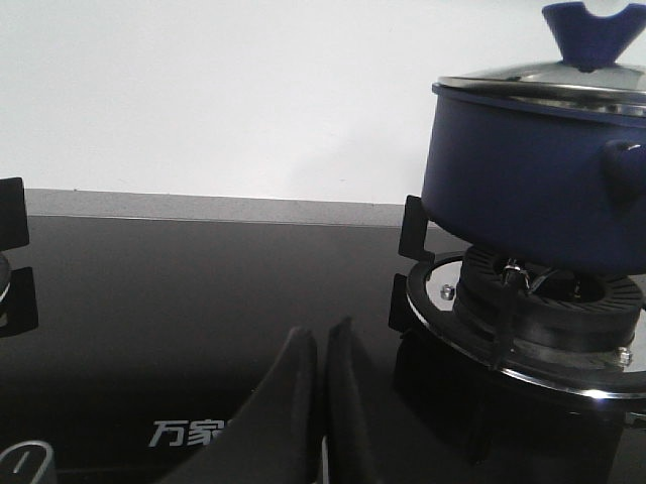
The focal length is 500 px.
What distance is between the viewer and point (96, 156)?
527 mm

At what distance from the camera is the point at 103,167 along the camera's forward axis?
53.2 centimetres

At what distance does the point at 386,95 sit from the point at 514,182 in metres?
0.31

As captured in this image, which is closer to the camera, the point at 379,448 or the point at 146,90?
the point at 379,448

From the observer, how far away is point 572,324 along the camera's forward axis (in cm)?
27.4

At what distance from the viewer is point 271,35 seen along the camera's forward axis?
513 mm

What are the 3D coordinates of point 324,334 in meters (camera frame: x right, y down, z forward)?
(0.001, 0.070, 0.309)

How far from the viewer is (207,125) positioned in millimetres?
533

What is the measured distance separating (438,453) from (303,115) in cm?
50.6

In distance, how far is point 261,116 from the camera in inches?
21.19

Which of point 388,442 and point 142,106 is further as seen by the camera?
point 142,106

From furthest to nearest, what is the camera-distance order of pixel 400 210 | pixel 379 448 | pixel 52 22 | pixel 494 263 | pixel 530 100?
1. pixel 400 210
2. pixel 52 22
3. pixel 494 263
4. pixel 530 100
5. pixel 379 448

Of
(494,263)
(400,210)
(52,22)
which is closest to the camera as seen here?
(494,263)

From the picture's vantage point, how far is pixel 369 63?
537mm

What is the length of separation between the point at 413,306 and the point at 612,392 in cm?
11.7

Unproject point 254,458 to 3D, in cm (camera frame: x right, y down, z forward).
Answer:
(-0.8, 2.8, 5.9)

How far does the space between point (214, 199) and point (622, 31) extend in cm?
40.5

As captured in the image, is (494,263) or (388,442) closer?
(388,442)

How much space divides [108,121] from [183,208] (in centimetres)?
11.8

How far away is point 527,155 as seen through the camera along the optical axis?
259 mm

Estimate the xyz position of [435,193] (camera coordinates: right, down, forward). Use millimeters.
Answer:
(72, -19, 322)

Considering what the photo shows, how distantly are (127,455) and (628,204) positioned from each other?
0.26 m

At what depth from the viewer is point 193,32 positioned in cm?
50.2
